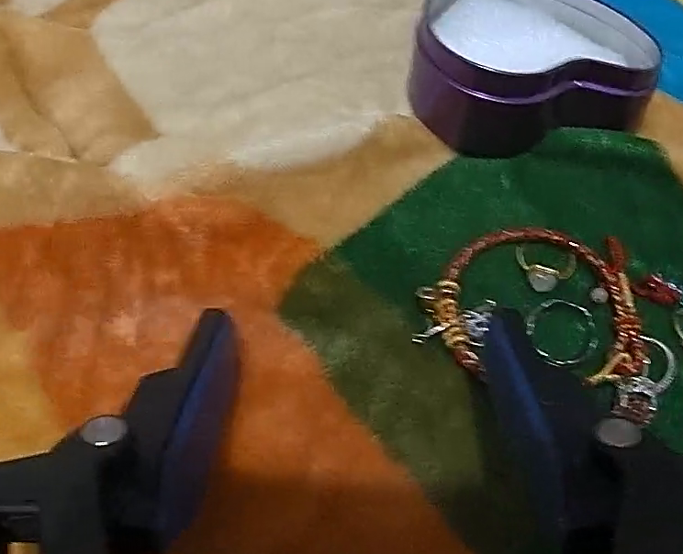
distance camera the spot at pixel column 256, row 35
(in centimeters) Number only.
22.6

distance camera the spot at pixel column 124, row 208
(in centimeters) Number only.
16.0

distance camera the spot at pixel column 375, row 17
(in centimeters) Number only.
23.9

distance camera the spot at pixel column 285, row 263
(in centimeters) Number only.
16.7

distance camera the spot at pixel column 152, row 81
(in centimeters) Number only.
20.6

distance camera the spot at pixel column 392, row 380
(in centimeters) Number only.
14.3

